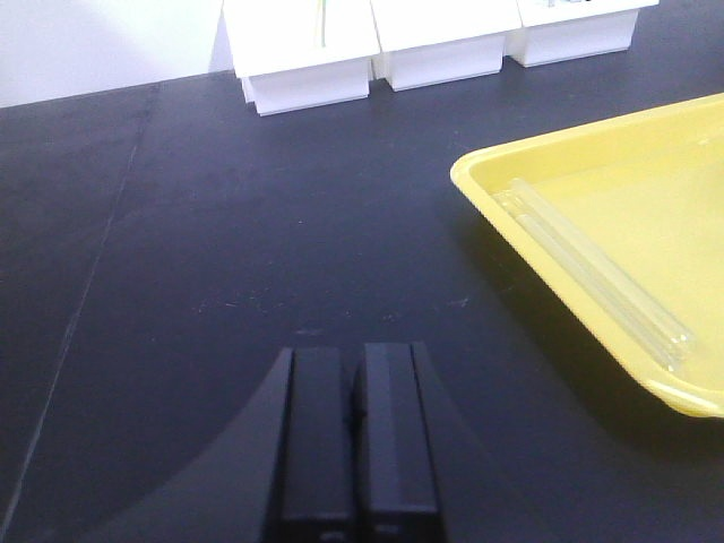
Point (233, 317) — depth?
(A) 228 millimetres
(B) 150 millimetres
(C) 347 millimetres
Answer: C
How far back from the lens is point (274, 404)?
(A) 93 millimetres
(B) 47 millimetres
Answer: A
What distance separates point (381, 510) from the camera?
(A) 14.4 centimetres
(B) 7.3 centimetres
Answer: B
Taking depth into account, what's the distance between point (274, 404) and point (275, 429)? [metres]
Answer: 0.008 metres
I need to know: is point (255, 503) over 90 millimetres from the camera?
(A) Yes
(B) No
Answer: B
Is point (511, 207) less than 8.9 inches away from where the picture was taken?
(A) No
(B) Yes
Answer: A
